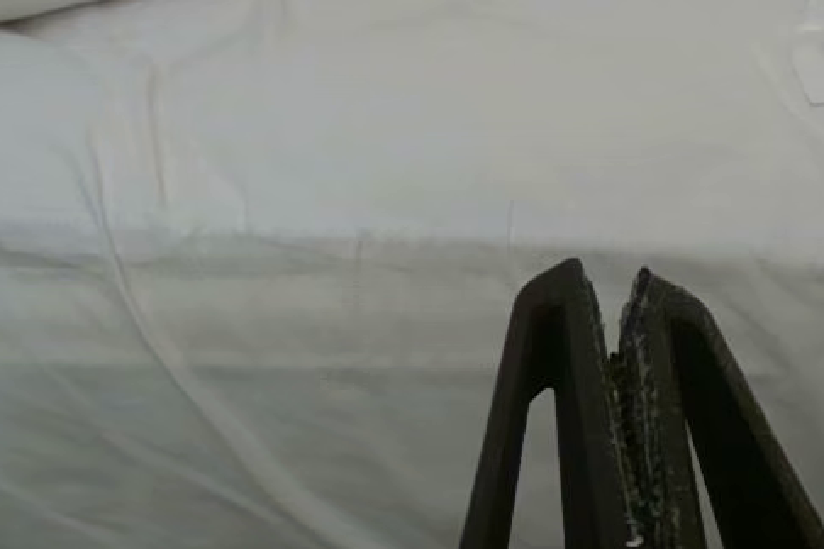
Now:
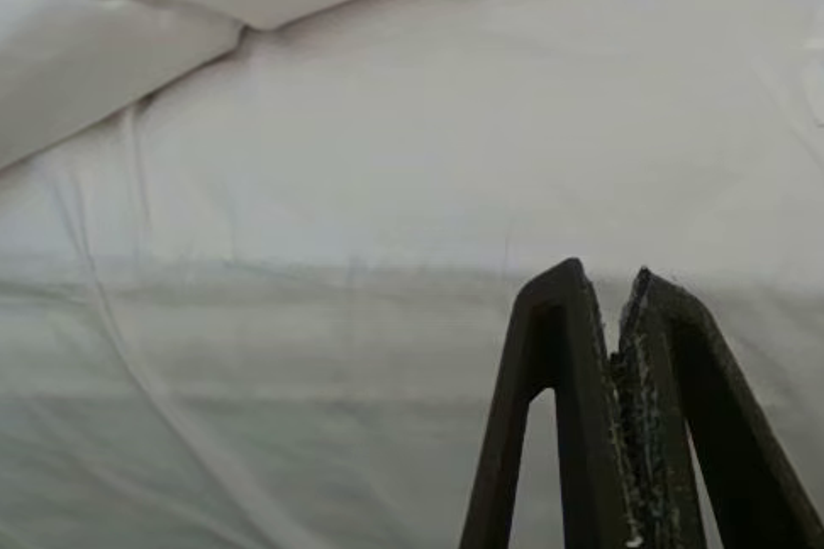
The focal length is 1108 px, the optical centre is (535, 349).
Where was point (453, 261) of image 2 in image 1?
[457, 234]
